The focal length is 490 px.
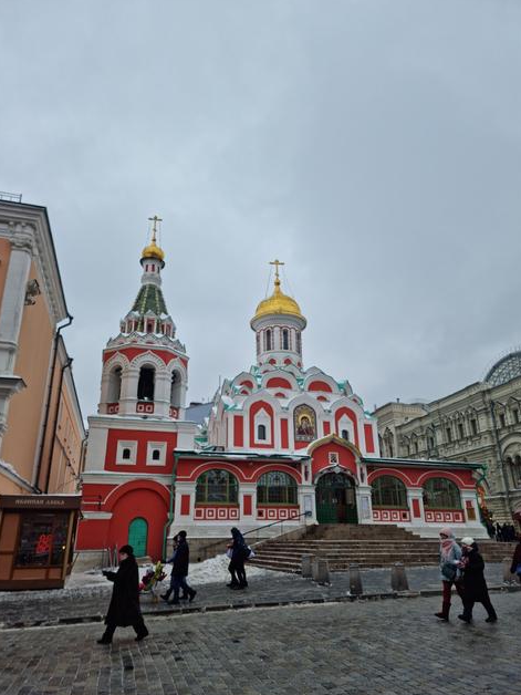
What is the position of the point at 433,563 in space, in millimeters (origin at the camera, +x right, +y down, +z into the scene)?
(6236, 7824, 17516)

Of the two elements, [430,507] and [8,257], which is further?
[430,507]

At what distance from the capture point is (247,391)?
3041 cm

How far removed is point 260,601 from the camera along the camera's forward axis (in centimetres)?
964

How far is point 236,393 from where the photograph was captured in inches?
1165

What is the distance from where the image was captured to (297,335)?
111 feet

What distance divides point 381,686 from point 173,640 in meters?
3.21

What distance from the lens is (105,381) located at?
2394 centimetres

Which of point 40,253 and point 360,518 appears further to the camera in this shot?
point 360,518

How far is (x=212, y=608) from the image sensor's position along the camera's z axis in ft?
29.6

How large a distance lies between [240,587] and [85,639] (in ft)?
18.8

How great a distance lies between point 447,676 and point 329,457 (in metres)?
19.9

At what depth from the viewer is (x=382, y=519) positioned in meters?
24.2

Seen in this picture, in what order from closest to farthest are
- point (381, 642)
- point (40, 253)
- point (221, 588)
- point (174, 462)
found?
point (381, 642)
point (221, 588)
point (40, 253)
point (174, 462)

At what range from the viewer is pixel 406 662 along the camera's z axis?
17.6 feet

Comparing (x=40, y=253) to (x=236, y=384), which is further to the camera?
(x=236, y=384)

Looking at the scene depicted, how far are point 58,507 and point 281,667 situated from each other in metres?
9.22

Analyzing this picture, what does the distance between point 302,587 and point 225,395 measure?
60.4ft

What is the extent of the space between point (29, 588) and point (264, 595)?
19.9 feet

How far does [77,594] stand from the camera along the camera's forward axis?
11.4m

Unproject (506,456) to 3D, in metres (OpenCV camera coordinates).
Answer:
(17.87, 7.95, 35.32)

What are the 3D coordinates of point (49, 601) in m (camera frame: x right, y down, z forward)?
(-4.49, 5.40, 10.31)

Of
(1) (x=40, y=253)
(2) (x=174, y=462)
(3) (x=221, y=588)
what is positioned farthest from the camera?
(2) (x=174, y=462)
